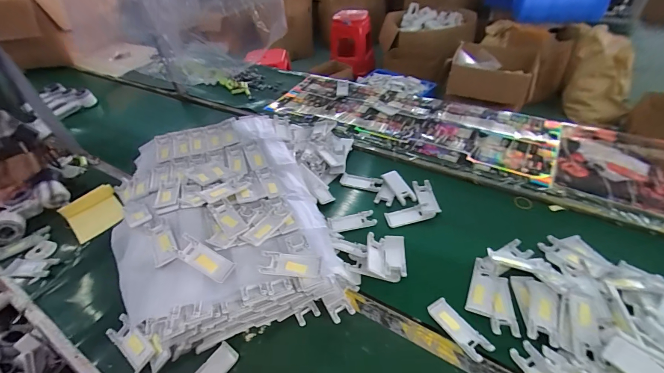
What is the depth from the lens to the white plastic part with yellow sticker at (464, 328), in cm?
50.9
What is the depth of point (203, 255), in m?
0.511
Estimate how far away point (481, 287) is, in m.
0.554
